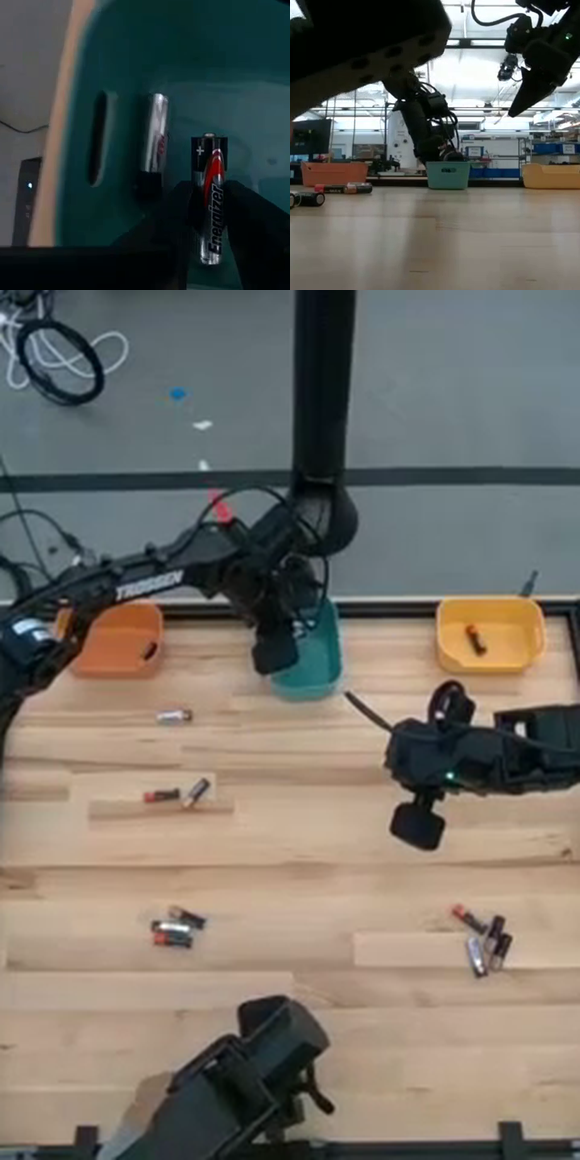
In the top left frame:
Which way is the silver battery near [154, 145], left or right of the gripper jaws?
Left.
